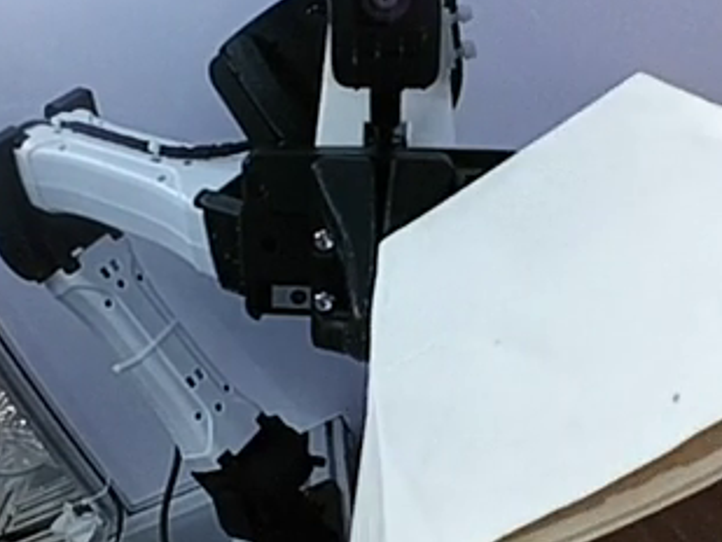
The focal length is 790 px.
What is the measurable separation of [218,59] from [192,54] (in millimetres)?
387

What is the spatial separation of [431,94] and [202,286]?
57.8cm

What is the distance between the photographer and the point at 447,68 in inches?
10.59

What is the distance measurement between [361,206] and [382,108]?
2.02 inches

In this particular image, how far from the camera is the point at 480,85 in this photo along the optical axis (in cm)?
75.4

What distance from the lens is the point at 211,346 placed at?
839 millimetres

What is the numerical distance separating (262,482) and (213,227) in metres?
0.270

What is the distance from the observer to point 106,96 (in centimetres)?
72.5

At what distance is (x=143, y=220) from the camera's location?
456mm

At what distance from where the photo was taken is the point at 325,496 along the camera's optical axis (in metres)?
0.742

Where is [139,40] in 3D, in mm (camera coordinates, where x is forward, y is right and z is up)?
(710, -211, 215)

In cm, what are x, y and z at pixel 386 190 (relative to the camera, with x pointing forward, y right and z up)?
(25.3, 0.8, 2.6)

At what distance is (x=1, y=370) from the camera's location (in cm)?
81.1

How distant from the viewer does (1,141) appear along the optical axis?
19.08 inches

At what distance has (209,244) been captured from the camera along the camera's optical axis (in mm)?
421

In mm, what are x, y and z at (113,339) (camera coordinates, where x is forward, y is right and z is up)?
(576, -185, -54)
